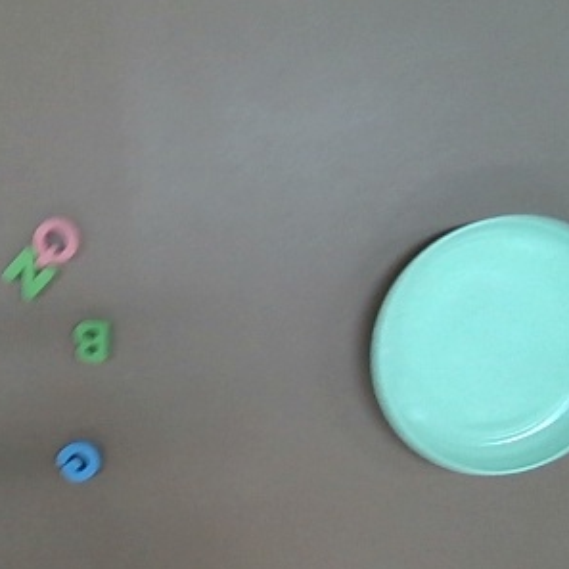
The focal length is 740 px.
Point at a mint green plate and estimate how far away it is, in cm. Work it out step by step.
Location: (504, 347)
Endpoints: (505, 217), (505, 472)
Size in the image = 472 - 217 = 255 px
Real size ≈ 19.7 cm
Depth = focal length · real size / size in the image = 740 · 19.7 / 255 = 57.2 cm
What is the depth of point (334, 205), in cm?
55.8
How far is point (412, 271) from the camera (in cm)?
54.5
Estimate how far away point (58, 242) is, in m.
0.560
